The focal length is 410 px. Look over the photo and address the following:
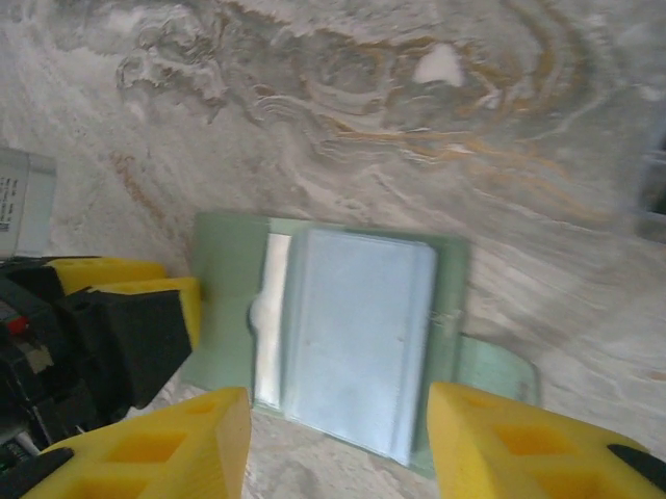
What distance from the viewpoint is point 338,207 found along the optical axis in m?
0.198

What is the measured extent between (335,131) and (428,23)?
62 mm

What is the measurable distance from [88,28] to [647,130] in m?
0.348

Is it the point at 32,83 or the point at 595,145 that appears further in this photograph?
the point at 32,83

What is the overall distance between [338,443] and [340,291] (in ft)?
0.247

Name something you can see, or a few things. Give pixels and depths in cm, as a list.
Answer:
- table (313,125): 20.5 cm
- card holder (224,296): 23.4 cm

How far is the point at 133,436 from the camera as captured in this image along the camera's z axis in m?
0.071

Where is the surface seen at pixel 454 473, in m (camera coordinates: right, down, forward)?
(0.023, 0.042, 0.076)

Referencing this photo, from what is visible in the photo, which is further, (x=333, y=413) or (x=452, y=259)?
(x=333, y=413)

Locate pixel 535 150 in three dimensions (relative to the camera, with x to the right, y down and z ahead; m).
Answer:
(0.078, -0.039, 0.157)

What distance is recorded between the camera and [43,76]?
1.061 feet

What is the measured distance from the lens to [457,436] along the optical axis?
7.4 centimetres

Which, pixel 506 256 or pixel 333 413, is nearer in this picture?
pixel 506 256

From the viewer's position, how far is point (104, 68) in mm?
285

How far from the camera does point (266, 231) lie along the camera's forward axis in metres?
0.219

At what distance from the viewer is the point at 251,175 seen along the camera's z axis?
0.734ft

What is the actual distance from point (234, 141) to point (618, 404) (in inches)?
8.44

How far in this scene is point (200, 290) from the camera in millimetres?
242
